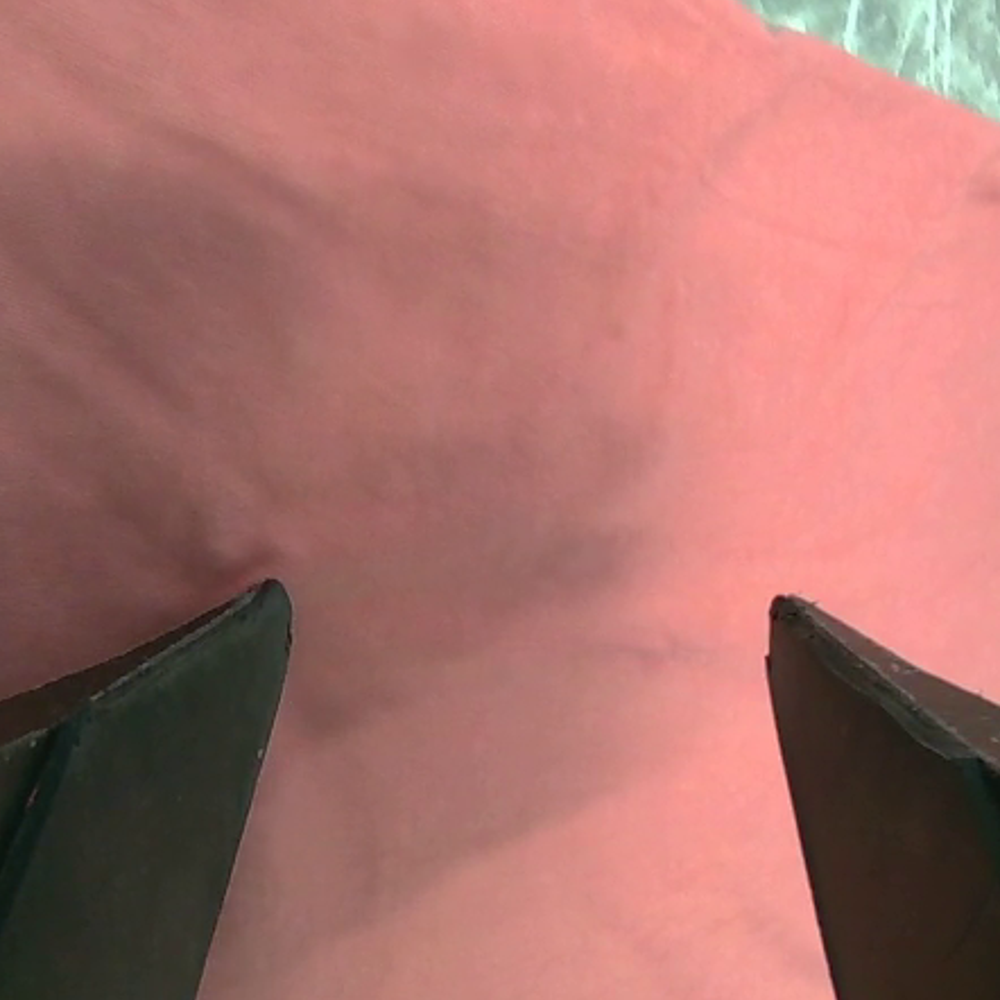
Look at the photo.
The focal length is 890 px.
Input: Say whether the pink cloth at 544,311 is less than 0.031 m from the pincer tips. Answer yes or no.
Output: no
